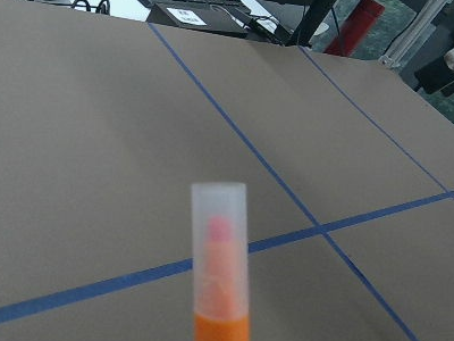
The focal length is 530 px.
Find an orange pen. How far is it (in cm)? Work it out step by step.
Location: (219, 204)
Opposite edges: (194, 279), (246, 278)
Apparent size = sqrt((246 - 194)^2 + (279 - 278)^2) = 52 px
Actual size ≈ 1.5 cm
Depth = focal length * actual size / apparent size = 530 * 1.5 / 52 = 15.3 cm
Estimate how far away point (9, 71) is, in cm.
52.3
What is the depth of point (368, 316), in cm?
49.8
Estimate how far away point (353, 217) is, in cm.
63.7
